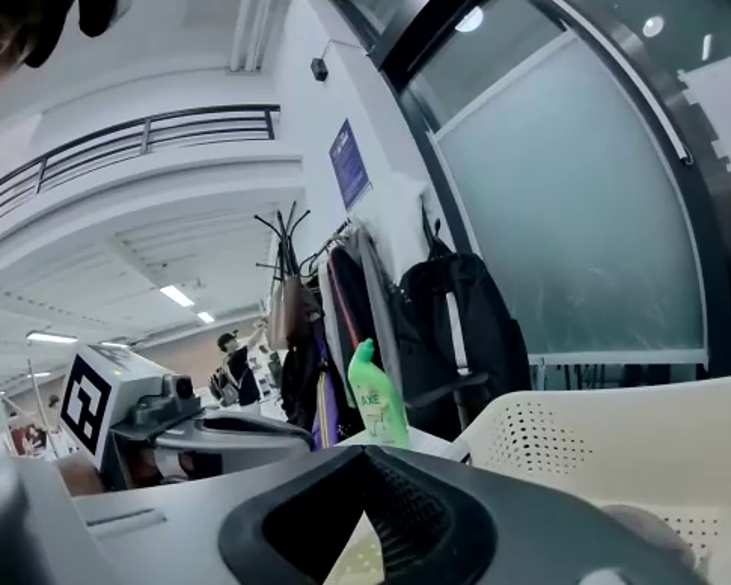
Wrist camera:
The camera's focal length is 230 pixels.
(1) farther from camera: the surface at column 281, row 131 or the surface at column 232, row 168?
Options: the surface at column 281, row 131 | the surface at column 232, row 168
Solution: the surface at column 281, row 131
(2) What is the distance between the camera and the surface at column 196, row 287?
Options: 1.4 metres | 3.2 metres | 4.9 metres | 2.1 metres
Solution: 3.2 metres
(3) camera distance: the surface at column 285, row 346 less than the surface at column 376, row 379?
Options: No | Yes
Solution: No
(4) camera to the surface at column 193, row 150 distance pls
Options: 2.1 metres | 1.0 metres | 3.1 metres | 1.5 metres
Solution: 1.5 metres
